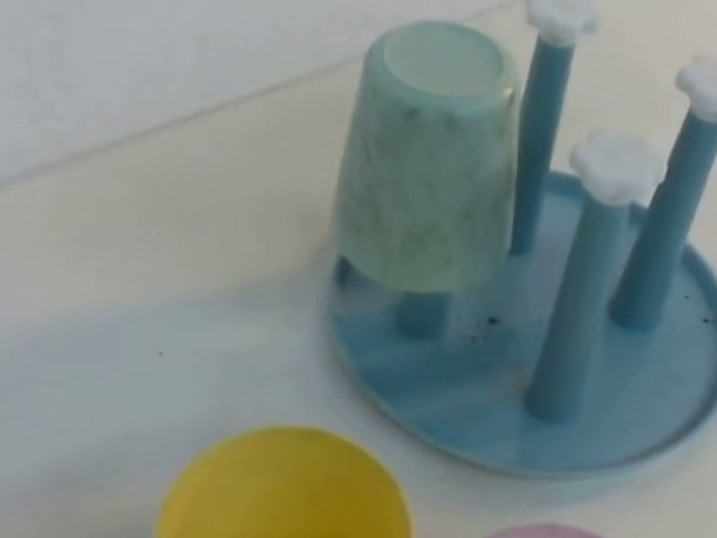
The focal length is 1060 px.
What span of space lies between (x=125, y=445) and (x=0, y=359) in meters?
0.074

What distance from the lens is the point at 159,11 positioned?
1.803 feet

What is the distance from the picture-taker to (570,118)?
0.625 meters

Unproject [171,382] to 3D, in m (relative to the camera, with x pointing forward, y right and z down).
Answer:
(0.477, -0.083, 0.051)

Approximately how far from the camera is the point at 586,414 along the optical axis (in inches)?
18.62

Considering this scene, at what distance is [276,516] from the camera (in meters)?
0.372

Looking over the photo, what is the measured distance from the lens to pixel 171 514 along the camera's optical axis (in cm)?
33.5

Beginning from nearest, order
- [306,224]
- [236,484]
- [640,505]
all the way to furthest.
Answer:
[236,484] < [640,505] < [306,224]

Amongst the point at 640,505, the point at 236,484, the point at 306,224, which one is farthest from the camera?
the point at 306,224

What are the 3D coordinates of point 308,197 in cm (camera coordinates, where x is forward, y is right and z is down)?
(56.5, -2.6, -3.8)

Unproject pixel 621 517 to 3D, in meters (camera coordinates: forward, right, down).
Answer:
(0.439, 0.111, 0.105)

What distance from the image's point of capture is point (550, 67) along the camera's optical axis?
460 millimetres

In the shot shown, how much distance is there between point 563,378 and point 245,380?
0.466ft

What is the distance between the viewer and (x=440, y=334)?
49.8 centimetres

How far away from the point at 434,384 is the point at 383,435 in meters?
0.036

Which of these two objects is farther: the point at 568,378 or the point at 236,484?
the point at 568,378

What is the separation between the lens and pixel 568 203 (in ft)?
1.869

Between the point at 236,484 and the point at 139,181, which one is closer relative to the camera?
the point at 236,484

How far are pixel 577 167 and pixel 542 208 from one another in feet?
0.620

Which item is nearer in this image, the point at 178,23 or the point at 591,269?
the point at 591,269

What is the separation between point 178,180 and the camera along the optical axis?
1.867 feet

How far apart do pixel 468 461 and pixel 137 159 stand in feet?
0.824

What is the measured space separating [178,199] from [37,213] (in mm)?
68
